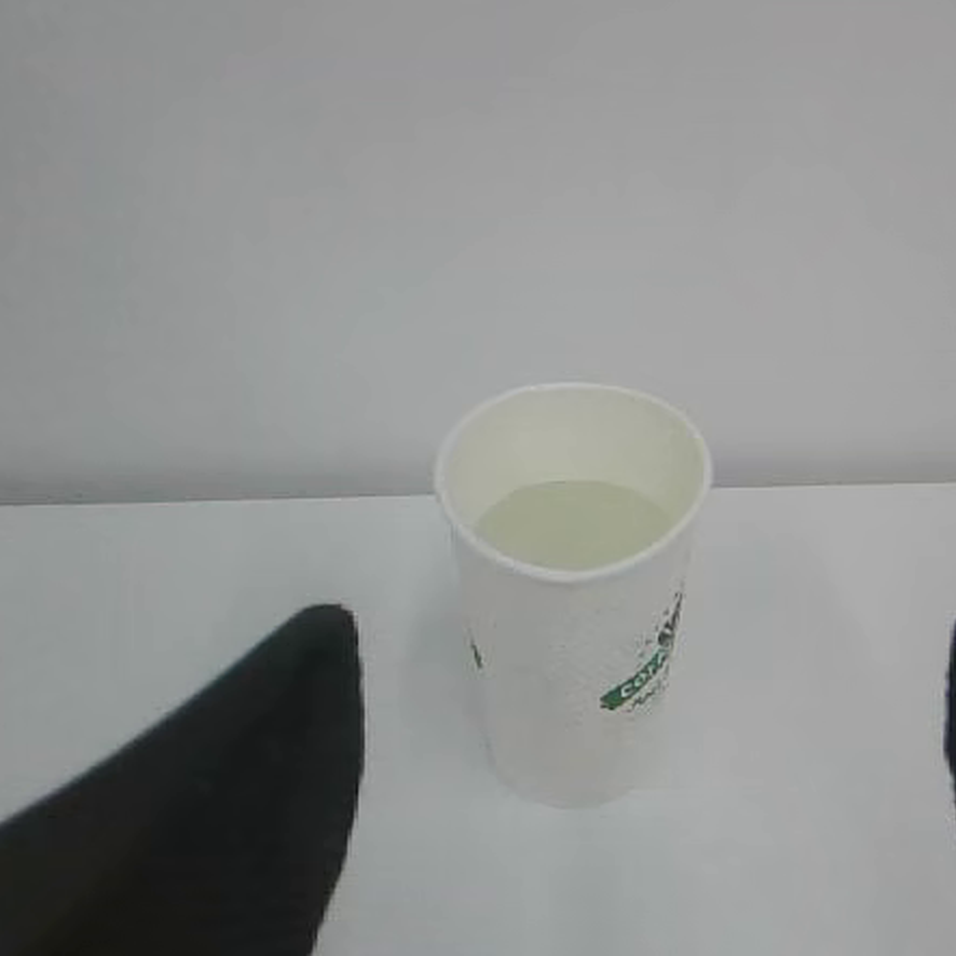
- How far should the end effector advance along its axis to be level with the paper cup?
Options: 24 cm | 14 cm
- 14 cm
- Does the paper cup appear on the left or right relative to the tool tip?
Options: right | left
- left
